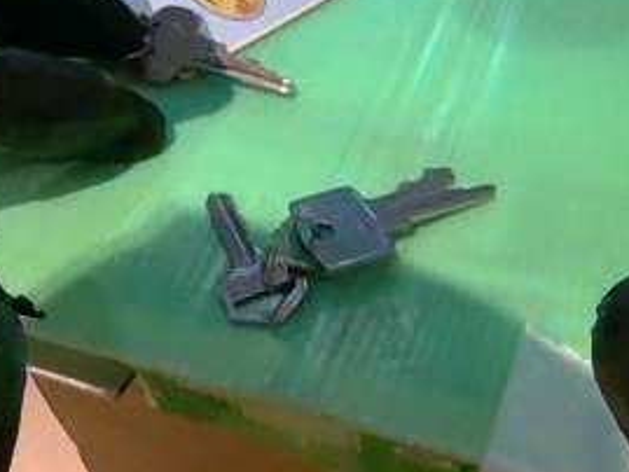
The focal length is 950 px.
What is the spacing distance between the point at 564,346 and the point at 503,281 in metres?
0.021

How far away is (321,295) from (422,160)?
0.048 metres

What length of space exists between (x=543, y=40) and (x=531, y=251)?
0.248ft

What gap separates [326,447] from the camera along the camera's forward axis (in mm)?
213

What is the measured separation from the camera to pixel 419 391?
20.0cm

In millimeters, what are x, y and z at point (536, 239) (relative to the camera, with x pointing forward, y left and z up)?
(222, -52, -1)

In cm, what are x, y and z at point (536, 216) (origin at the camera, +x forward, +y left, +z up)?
(22.6, -5.3, 0.4)

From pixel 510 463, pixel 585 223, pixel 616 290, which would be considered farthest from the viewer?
pixel 585 223

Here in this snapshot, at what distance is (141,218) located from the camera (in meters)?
0.235

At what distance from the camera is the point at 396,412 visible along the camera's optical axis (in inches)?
7.77

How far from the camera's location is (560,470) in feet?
0.604

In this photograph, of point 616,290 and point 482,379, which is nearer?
point 616,290

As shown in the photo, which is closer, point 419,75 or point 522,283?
point 522,283

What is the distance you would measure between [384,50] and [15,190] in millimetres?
110

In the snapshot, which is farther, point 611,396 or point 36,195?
point 36,195

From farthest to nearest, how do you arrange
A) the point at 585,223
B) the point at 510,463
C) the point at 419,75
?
the point at 419,75 → the point at 585,223 → the point at 510,463

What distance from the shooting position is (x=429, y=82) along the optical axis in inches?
10.20

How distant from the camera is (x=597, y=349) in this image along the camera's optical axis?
104mm

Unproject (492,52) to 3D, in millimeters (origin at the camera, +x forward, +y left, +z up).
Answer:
(265, -50, 51)

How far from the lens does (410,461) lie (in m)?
0.200

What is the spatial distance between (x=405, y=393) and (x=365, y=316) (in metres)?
0.021

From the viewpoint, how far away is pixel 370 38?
273 millimetres

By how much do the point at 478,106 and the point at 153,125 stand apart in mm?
86
